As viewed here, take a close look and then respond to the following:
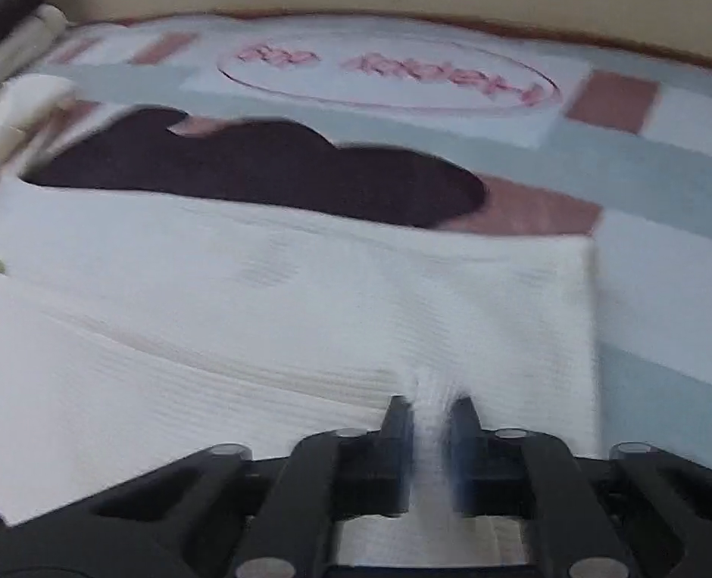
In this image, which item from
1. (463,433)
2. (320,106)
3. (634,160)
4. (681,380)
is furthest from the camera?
(320,106)

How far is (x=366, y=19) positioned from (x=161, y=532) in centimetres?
43.9

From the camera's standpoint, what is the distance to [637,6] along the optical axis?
0.30 m

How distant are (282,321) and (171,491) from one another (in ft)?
0.38

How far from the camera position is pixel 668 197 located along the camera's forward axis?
21.1cm

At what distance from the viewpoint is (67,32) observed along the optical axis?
704 millimetres

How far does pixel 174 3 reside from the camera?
56.8 centimetres

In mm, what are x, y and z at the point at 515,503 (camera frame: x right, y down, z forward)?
(28, 38, 92)

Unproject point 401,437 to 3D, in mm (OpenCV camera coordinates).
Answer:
(9, 29, 106)

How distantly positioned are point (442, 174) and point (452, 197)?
1.8 cm

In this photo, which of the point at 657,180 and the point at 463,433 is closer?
the point at 463,433

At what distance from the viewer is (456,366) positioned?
16.2 centimetres

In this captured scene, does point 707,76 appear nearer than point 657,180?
No

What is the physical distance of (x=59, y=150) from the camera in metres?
0.38

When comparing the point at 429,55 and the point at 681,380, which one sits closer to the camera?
the point at 681,380

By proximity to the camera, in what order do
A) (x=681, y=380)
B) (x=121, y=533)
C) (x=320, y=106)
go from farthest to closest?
(x=320, y=106) > (x=681, y=380) > (x=121, y=533)

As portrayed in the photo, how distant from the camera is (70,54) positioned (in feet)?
1.98

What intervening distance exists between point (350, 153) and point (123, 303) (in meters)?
0.13

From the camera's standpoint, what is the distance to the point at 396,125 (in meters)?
0.29

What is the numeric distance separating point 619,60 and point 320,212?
0.22 metres

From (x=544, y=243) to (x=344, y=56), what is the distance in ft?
0.79

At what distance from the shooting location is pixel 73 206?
299mm

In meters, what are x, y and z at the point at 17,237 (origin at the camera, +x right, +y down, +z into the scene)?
(-0.204, -0.029, 0.293)
